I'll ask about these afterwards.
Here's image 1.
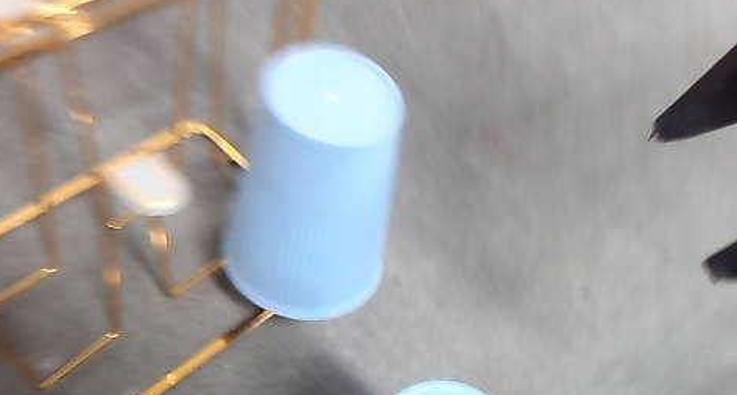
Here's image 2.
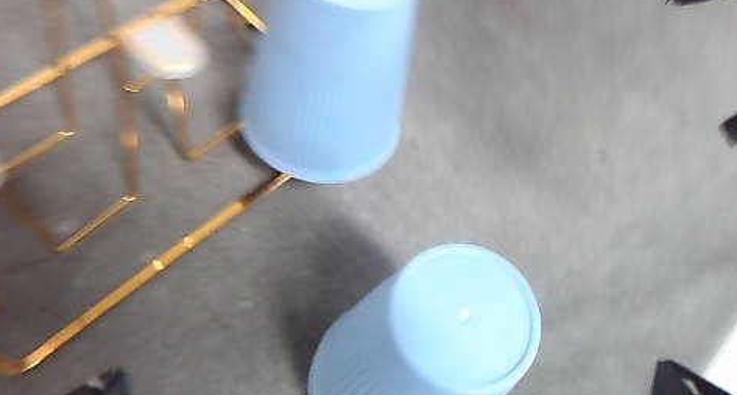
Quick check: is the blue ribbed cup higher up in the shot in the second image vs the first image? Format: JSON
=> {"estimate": "yes"}
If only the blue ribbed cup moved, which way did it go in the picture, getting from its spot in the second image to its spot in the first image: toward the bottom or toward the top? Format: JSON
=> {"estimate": "toward the bottom"}
